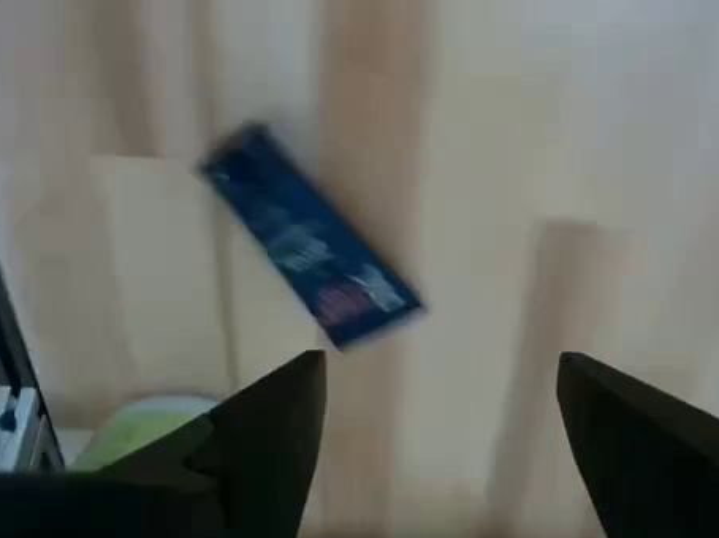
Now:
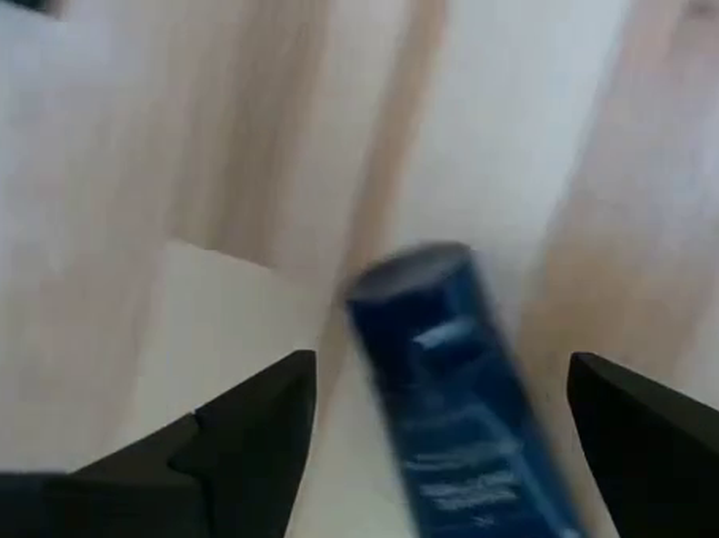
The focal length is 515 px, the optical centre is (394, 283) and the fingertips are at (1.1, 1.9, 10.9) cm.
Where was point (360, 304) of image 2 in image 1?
[211, 168]
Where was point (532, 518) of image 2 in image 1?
[346, 264]
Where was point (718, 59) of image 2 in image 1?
out of view
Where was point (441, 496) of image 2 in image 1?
[293, 264]
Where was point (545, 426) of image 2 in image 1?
[336, 209]
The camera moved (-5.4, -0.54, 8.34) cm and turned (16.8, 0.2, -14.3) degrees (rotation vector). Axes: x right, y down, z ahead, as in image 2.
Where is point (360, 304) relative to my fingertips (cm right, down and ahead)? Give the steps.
Same point in image 1: (211, 168)
Lens distortion: small
With the camera's turn undone = (211, 168) rotated by (-16.8, -0.2, 14.3) degrees = (230, 279)
Parallax in x = 230 - 360 = -130 px
Pixels from centre = 230 - 394 = -164 px
Depth = (focal length × move right - pixels from centre × move ahead) / parallax = (515 × (-5.4) - (-164) × 8.34) / (-130) = (-2781 - (-1367.76)) / (-130) = -1413.24 / (-130) = 10.9 cm
Right of the camera = (x - centre x) × depth / focal length = (360 - 394) × 10.9 / 515 = -0.7 cm
Down from the camera = (y - centre y) × depth / focal length = (304 - 283) × 10.9 / 515 = 0.4 cm
Offset = (right, down, depth) - fingertips = (-0.7, 0.4, 10.9) - (1.1, 1.9, 10.9) = (-1.8, -1.5, 0.0) cm
Would closing now pinch that exact spot? maybe
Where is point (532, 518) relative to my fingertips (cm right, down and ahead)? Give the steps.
Same point in image 1: (346, 264)
Lens distortion: small
With the camera's turn undone = (346, 264) rotated by (-16.8, -0.2, 14.3) degrees = (330, 404)
Parallax in x = 330 - 532 = -202 px
Pixels from centre = 330 - 394 = -64 px
Depth = (focal length × move right - pixels from centre × move ahead) / parallax = (515 × (-5.4) - (-64) × 8.34) / (-202) = (-2781 - (-533.76)) / (-202) = -2247.24 / (-202) = 11.1 cm
Right of the camera = (x - centre x) × depth / focal length = (532 - 394) × 11.1 / 515 = 3.0 cm
Down from the camera = (y - centre y) × depth / focal length = (518 - 283) × 11.1 / 515 = 5.1 cm
Offset = (right, down, depth) - fingertips = (3.0, 5.1, 11.1) - (1.1, 1.9, 10.9) = (1.9, 3.2, 0.2) cm
Would closing now pinch that exact spot? no
